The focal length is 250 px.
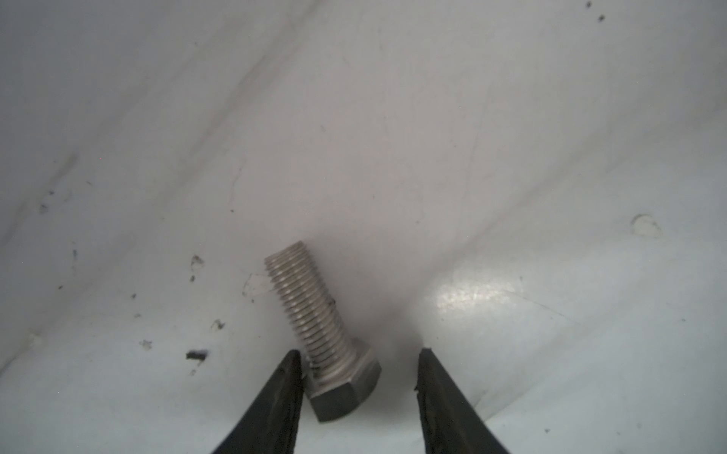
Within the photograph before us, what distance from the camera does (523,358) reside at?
0.10 metres

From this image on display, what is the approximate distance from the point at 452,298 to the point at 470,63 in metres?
0.07

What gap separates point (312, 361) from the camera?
0.265 ft

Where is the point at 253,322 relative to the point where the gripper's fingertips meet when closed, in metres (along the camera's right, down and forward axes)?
(-0.040, -0.014, 0.003)

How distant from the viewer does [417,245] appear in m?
0.09

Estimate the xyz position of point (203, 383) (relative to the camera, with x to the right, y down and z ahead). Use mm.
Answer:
(-62, 60, 101)

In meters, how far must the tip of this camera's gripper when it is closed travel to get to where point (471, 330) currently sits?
0.04

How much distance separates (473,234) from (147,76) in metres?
0.12

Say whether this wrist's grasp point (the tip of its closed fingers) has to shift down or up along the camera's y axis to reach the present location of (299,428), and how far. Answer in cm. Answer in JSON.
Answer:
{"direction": "down", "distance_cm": 2.8}

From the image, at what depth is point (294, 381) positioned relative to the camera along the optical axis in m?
0.08

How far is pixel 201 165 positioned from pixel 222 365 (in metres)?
0.07

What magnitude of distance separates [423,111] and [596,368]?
10.8cm

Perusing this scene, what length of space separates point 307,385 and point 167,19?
0.12 meters

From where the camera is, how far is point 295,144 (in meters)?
0.09

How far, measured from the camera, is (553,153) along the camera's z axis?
85 mm

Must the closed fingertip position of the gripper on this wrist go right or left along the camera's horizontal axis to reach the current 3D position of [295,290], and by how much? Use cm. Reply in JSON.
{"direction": "left", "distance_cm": 1.9}

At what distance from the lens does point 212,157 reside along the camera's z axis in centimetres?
8.9

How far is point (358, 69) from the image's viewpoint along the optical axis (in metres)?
0.08

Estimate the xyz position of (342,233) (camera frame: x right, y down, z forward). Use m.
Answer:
(-0.006, 0.004, 0.091)

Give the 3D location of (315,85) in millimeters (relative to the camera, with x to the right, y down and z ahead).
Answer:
(-15, -42, 85)

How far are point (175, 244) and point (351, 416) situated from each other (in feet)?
0.30

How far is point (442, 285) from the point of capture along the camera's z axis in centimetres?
9.3
